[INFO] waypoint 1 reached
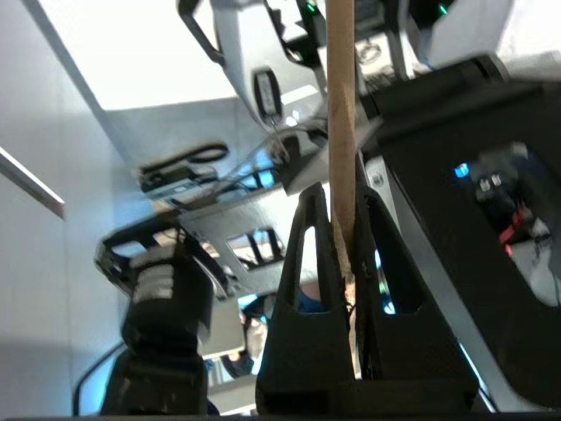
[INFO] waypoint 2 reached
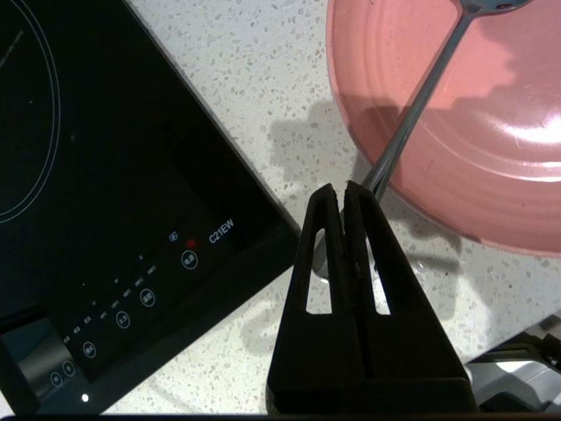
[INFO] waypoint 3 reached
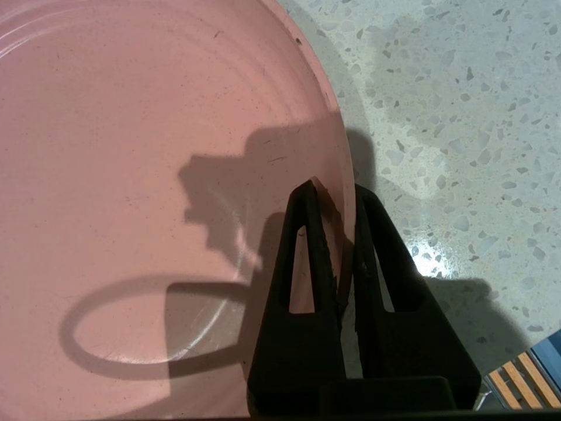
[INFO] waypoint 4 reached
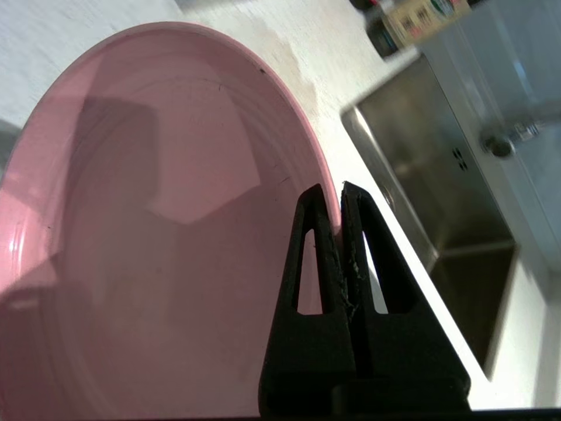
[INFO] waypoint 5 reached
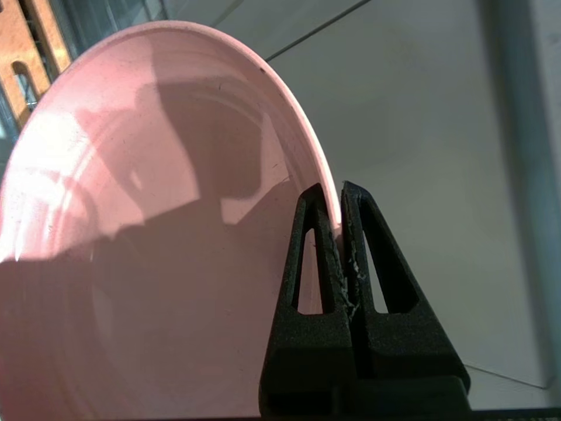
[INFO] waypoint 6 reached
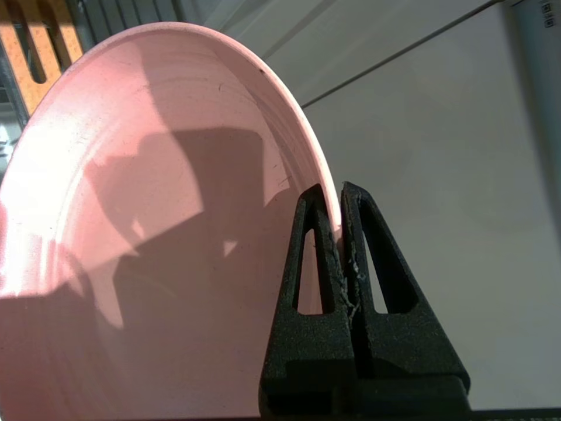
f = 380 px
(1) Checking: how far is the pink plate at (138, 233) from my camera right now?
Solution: 19.4 cm
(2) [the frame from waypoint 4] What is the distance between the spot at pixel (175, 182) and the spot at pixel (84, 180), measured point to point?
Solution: 6.2 cm
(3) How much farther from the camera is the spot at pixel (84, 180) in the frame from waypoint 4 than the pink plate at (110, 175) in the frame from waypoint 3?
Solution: 4.9 cm
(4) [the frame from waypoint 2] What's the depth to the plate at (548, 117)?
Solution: 16.8 cm
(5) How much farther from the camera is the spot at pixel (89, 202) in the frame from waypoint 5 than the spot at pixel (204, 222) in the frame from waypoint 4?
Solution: 3.2 cm
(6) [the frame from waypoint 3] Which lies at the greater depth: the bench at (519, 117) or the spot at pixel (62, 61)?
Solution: the spot at pixel (62, 61)
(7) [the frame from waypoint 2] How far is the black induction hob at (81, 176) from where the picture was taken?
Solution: 29.9 cm
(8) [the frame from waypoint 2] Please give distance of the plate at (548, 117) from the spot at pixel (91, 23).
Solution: 29.8 cm
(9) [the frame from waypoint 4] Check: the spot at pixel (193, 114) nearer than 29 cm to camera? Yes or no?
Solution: yes
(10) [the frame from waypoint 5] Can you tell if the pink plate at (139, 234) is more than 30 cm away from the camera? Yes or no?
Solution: no
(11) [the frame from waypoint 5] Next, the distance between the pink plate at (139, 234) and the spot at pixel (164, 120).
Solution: 5.9 cm
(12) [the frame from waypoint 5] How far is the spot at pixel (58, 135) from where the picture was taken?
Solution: 19.4 cm
